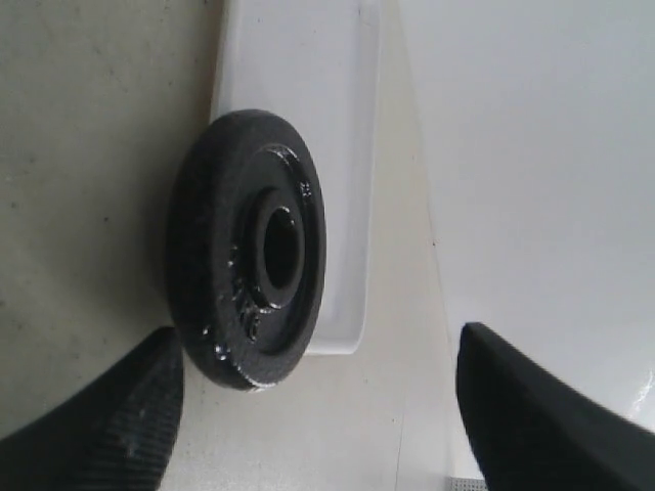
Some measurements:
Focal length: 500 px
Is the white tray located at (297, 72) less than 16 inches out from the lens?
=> Yes
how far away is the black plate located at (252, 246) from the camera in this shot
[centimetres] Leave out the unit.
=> 14.9
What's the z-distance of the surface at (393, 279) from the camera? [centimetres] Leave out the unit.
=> 44.8
